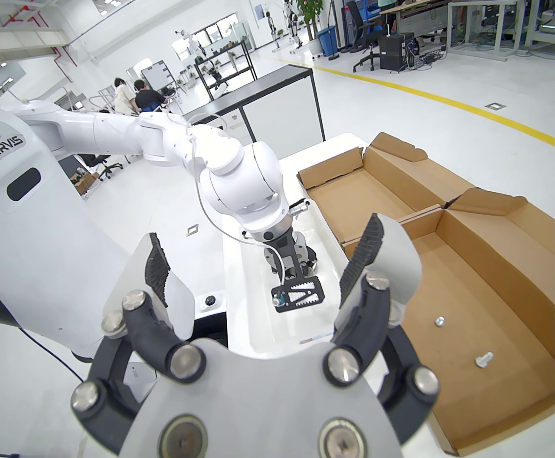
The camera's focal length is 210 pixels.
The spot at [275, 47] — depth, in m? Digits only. 5.42
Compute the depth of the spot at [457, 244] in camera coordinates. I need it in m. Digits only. 0.38
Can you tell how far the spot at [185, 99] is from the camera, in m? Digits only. 4.98
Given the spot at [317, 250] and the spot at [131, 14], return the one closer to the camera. spot at [317, 250]
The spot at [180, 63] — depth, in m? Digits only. 5.19
